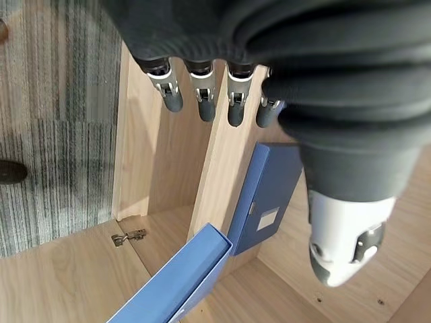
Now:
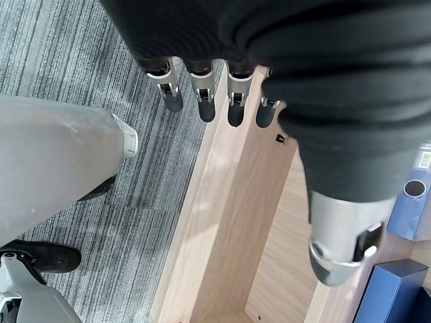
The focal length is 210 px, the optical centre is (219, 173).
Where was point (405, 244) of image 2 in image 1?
hidden
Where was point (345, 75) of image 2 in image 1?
on the gripper
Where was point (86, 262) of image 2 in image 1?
[33, 173]
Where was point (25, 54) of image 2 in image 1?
out of view
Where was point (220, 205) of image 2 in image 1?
[154, 114]
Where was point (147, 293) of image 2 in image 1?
[104, 197]
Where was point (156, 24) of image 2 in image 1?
on the gripper
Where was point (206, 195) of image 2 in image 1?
[136, 104]
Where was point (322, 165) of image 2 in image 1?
on the gripper
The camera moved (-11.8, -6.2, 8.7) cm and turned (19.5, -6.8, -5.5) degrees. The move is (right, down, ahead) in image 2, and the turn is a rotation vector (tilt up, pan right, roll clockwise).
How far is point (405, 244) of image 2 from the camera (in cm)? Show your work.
In image 1: hidden, so can't triangulate
Depth by eye: about 36.6 cm
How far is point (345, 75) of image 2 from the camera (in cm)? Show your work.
In image 1: it moves with the camera, so can't triangulate
Depth by eye: about 5.0 cm
